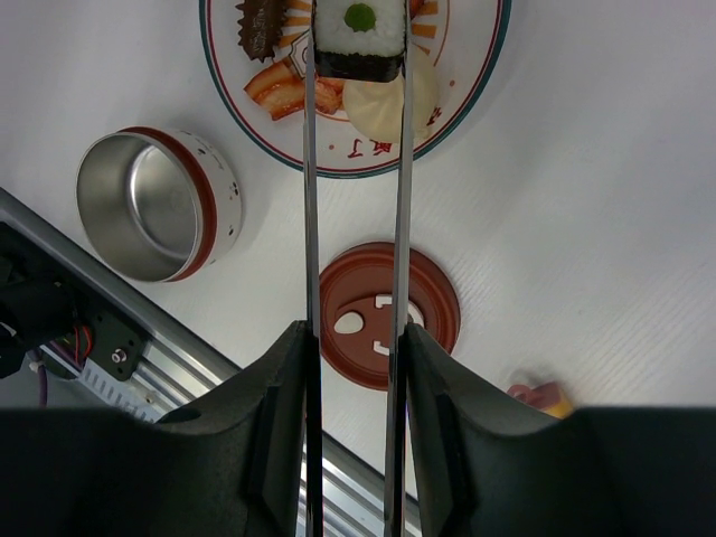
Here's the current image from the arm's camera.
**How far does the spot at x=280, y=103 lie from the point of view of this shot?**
~29.7 centimetres

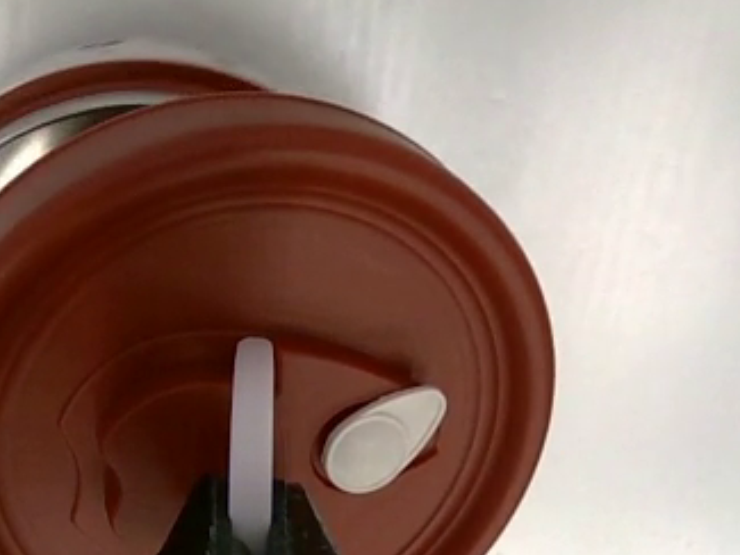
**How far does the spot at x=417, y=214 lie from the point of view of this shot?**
~14.2 centimetres

